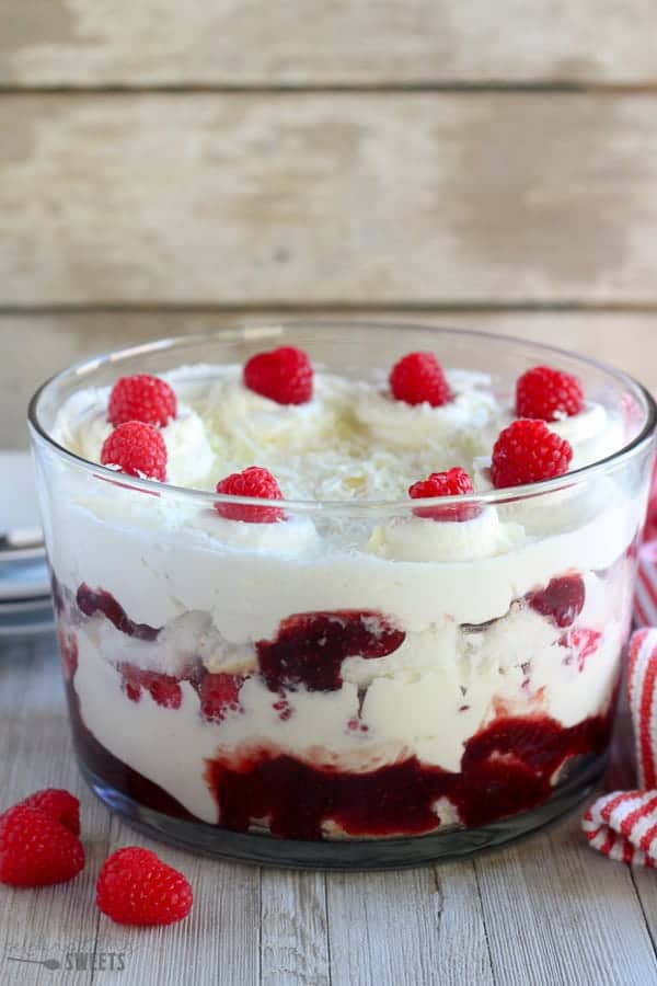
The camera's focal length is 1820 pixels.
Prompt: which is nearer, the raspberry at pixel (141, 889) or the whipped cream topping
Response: the raspberry

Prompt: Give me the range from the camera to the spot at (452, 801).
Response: 525 millimeters

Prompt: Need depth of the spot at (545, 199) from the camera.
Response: 786 millimeters

